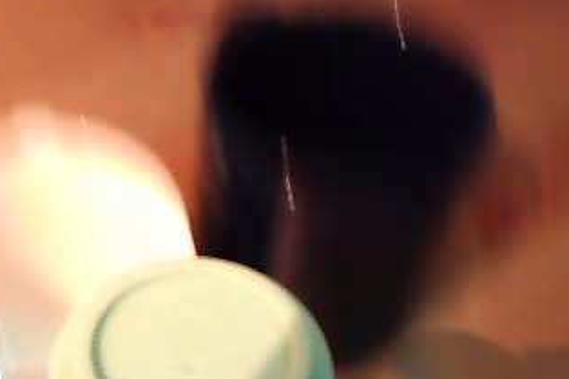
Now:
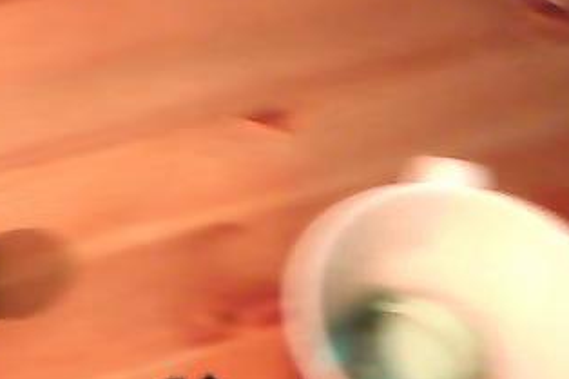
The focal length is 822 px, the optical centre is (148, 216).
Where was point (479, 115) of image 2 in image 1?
[113, 115]
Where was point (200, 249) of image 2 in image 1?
out of view
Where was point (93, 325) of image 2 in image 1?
out of view
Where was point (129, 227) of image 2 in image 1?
out of view
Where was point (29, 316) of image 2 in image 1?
out of view
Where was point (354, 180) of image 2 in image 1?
out of view
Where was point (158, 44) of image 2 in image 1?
out of view
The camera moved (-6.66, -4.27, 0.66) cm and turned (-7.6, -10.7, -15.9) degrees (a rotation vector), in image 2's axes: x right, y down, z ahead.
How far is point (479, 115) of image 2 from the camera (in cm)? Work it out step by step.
Same point in image 1: (113, 115)
Lens distortion: small
Without the rotation = (113, 115) rotated by (7.6, 10.7, 15.9) degrees = (313, 17)
Disparity in x = 313 - 479 = -166 px
Pixels from centre = 313 - 148 = 165 px
Depth = (focal length · move right - pixels from centre · move ahead) / disparity = (822 · (-6.66) - 165 · 0.66) / (-166) = (-5474.52 - 108.9) / (-166) = -5583.42 / (-166) = 33.6 cm
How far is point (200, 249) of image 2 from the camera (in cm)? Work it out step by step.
Same point in image 1: out of view, so can't triangulate
Estimated depth ≈ 30.1 cm
